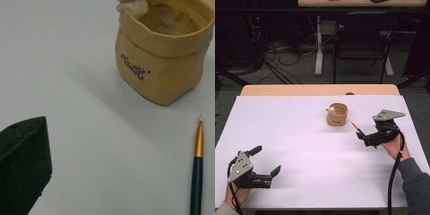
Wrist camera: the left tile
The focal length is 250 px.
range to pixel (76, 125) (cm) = 22
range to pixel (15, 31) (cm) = 32
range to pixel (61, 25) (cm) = 32
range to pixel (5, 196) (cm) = 7
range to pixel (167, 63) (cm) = 19
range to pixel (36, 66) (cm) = 28
